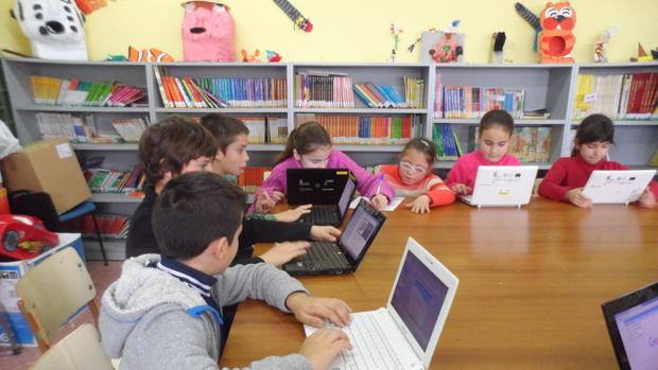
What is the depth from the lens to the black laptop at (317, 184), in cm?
184.2
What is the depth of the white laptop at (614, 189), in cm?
183.9
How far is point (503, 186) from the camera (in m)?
1.80
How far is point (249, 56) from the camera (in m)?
3.15
